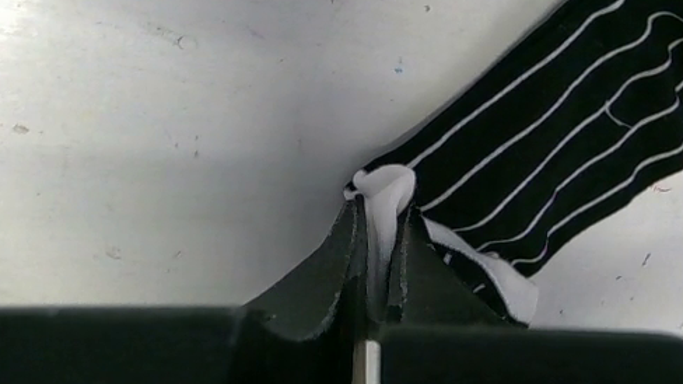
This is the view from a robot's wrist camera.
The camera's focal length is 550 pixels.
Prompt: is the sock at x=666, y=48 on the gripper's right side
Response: yes

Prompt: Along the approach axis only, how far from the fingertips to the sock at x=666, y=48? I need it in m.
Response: 0.057 meters.

